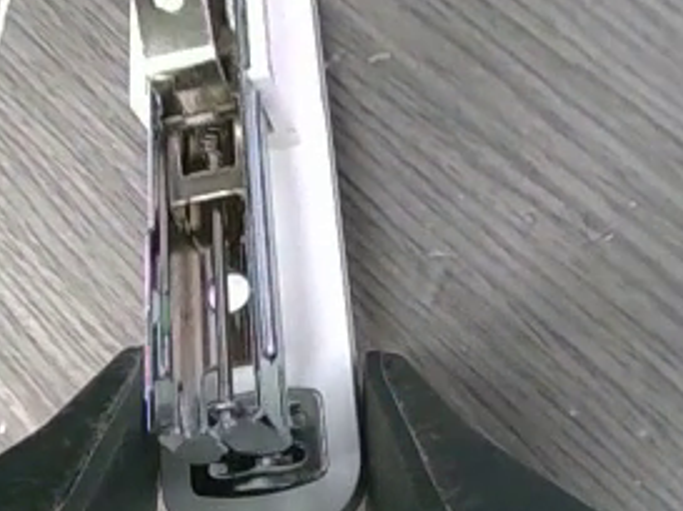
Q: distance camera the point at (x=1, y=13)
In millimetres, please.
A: Approximately 198 millimetres.
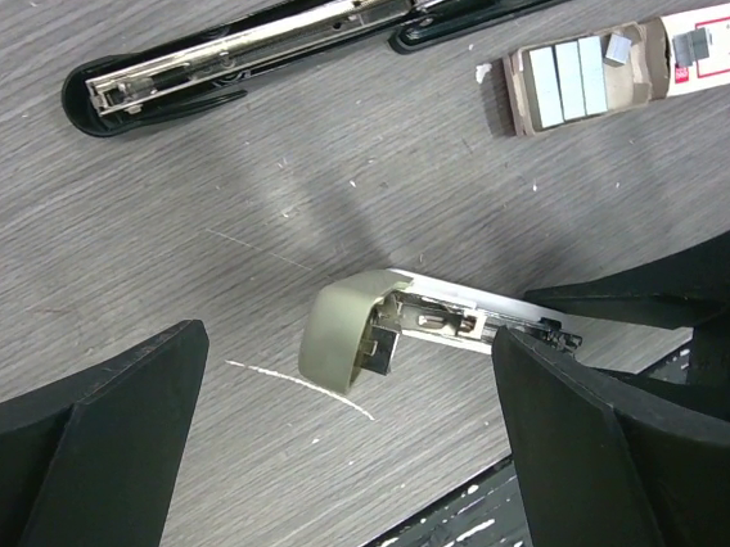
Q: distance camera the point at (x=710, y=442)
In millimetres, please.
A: Approximately 63 millimetres.
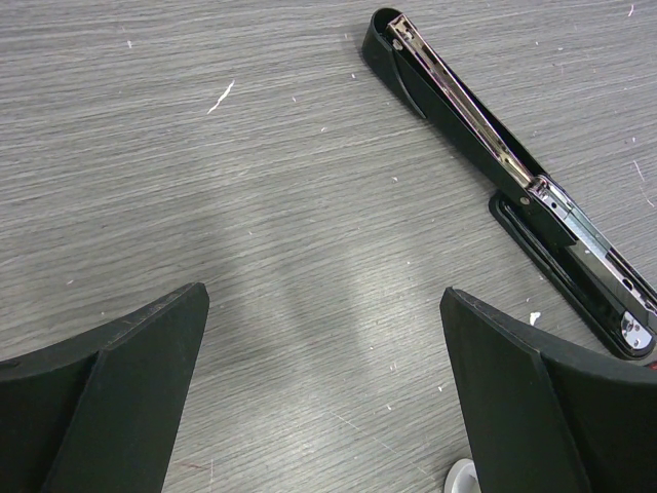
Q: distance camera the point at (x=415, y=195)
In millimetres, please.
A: Approximately 254 millimetres.
